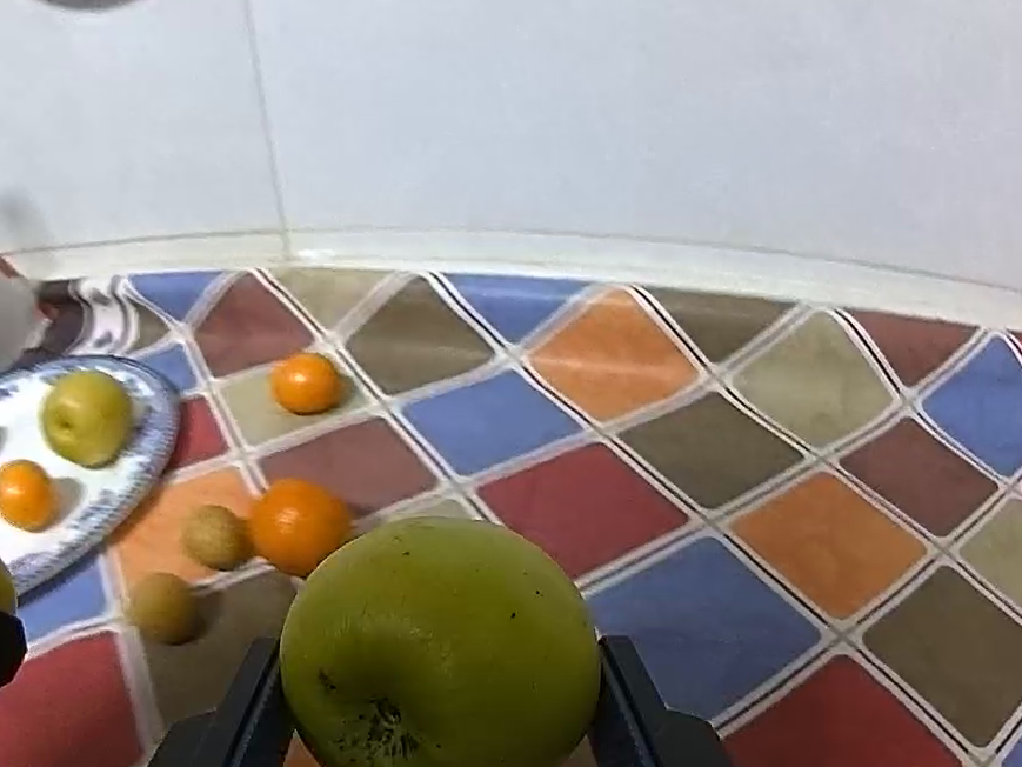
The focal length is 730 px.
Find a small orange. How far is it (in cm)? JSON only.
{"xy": [295, 526], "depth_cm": 26.3}
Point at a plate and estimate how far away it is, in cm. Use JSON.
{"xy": [7, 404], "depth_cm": 40.3}
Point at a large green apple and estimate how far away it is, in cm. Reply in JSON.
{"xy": [439, 653], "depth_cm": 9.4}
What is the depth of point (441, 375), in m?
0.391
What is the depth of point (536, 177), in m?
0.368
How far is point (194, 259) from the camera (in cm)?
45.0
